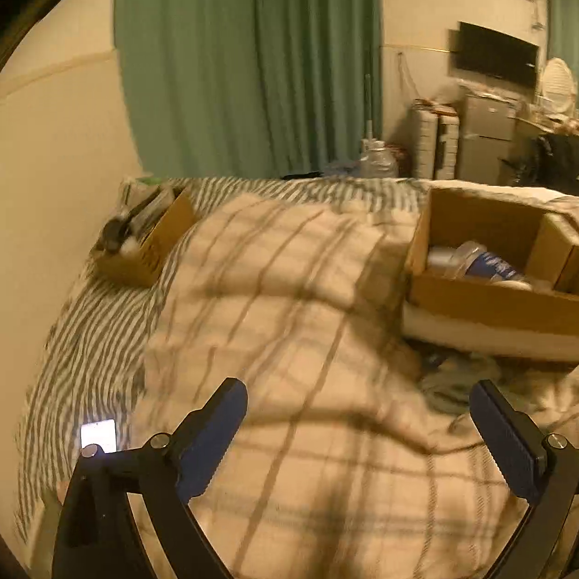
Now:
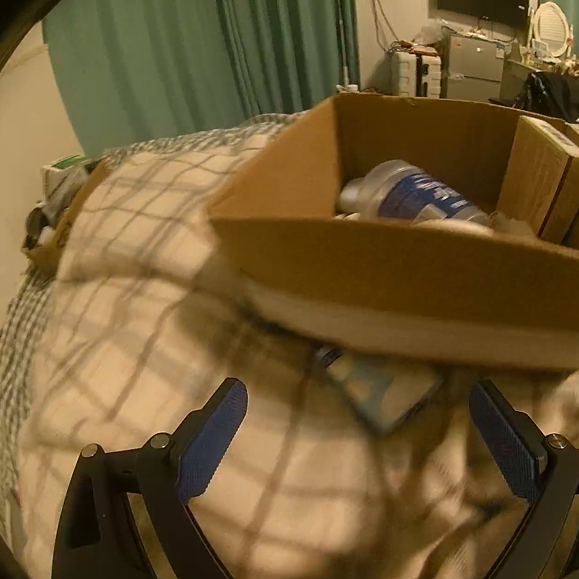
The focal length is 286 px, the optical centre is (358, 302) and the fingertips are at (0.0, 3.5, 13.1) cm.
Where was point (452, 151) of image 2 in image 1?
[499, 233]
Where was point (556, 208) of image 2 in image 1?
[564, 273]
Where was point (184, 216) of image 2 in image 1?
[329, 258]
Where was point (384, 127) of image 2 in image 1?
[459, 215]
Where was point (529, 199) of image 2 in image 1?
[548, 268]
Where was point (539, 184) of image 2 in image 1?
[554, 260]
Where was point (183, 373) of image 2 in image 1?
[361, 366]
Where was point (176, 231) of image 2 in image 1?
[328, 269]
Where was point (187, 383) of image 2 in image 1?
[366, 373]
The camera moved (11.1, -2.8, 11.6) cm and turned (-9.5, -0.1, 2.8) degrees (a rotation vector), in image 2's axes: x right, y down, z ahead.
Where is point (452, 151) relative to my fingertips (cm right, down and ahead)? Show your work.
Same point in image 1: (499, 233)
Lens distortion: too large to triangulate
Depth by eye ~ 22.2 cm
Right of the camera ~ 8.5 cm
Down from the camera ~ -13.7 cm
From the fingertips = (right, down, depth) - fingertips = (8.5, -13.7, 22.2) - (0.0, 3.5, 13.1) = (8.5, -17.2, 9.1) cm
Between the fingers? no
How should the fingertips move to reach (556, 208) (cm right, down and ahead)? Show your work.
Same point in image 1: (564, 273)
Lens distortion: too large to triangulate
Depth by eye ~ 15.7 cm
Right of the camera ~ 13.9 cm
Down from the camera ~ -6.5 cm
From the fingertips = (right, down, depth) - fingertips = (13.9, -6.5, 15.7) - (0.0, 3.5, 13.1) = (13.9, -10.0, 2.6) cm
Between the fingers? no
